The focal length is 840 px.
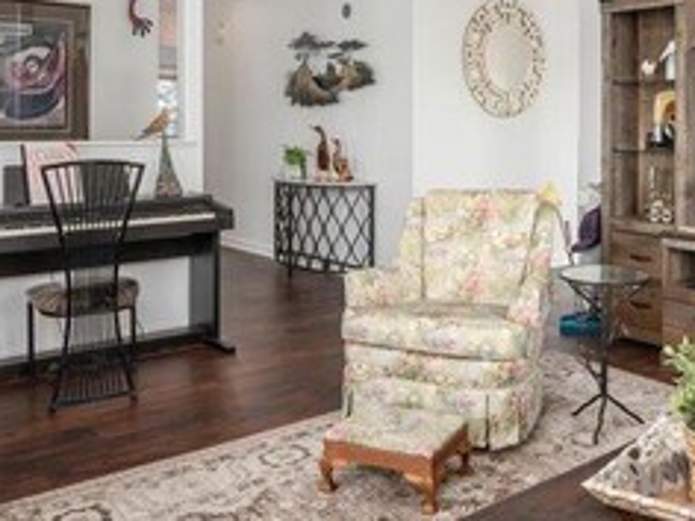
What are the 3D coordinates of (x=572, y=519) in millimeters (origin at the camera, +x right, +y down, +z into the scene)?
(468, 519, 1743)

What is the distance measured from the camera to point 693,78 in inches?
154

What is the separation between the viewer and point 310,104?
685 centimetres

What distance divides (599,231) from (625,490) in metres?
3.04

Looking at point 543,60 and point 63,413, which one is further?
point 543,60

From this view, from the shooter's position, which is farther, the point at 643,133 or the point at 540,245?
the point at 643,133

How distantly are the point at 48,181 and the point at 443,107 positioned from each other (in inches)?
115

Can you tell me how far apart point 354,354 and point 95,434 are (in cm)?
109

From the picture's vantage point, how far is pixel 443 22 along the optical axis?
5840 millimetres

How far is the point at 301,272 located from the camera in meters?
6.84

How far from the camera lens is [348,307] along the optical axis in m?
3.47

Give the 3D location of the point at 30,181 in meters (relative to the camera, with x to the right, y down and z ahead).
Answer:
(-1.47, -0.41, 4.23)

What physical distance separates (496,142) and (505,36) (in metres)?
0.80

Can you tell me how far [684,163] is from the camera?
12.9 feet

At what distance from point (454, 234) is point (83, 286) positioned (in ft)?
5.64

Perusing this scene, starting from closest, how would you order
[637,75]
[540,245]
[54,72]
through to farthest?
[540,245] < [637,75] < [54,72]

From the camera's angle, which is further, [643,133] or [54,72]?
[54,72]

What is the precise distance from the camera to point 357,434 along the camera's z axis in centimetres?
280

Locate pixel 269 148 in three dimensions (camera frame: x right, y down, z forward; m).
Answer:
(-0.65, -1.02, 7.52)

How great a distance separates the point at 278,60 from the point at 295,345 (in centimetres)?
339

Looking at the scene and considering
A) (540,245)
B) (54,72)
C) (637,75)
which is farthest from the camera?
(54,72)

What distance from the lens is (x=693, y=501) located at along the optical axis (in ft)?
5.62

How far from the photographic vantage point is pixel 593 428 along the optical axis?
10.9 ft
